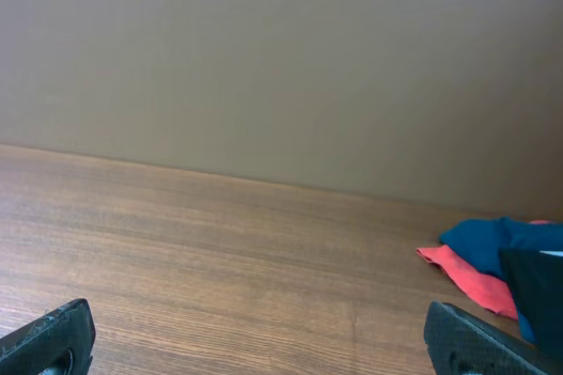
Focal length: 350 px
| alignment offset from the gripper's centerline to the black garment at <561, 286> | 296 millimeters to the right, 161 millimeters down. |
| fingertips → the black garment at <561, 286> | 395 millimeters. |
